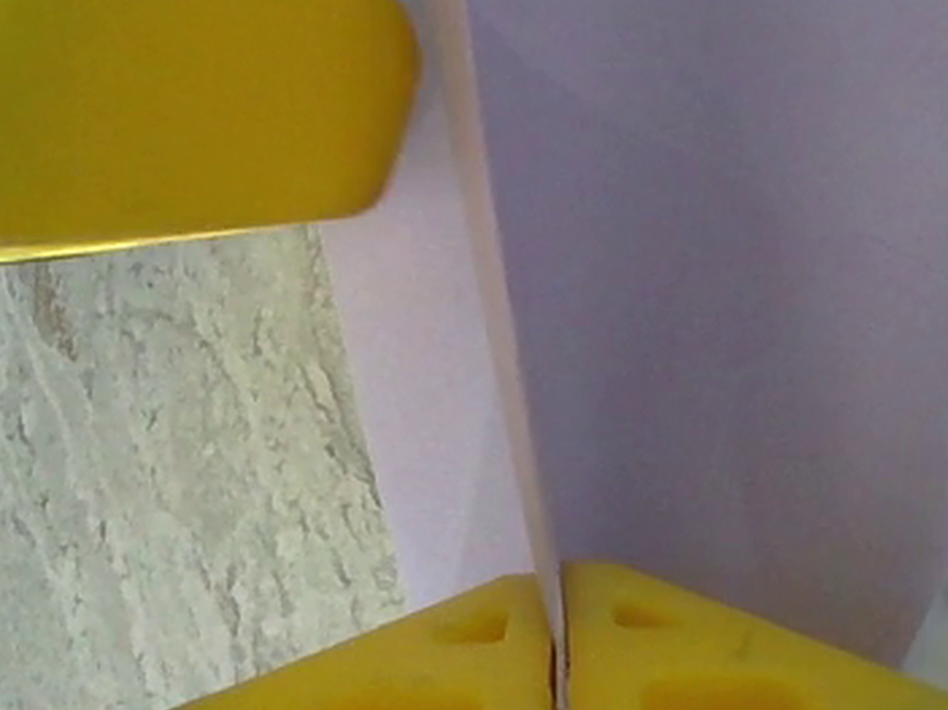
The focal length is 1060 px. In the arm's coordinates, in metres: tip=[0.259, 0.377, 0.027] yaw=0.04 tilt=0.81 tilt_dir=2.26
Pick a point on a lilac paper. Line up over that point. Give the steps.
Lilac paper: pixel (849, 60)
Where the gripper would land: (613, 603)
Offset right in the image ≈ 0.027 m
Offset up in the image ≈ 0.049 m
Image right, in the arm's axes = (cos(yaw), sin(yaw)) = (cos(0.04), sin(0.04)) = (0.999, 0.040)
Image up, in the arm's axes = (-sin(yaw), cos(yaw)) = (-0.040, 0.999)
Move = offset right × image right + offset up × image up = 0.027 × (0.999, 0.040) + 0.049 × (-0.040, 0.999) = (0.025, 0.050) m
Goal = tip + move = (0.259, 0.377) + (0.025, 0.050) = (0.284, 0.427) m
Length of the move = √(0.025² + 0.050²) = 0.056 m
Already lined up (within 0.02 m)? 0.056 ≥ 0.02, so no
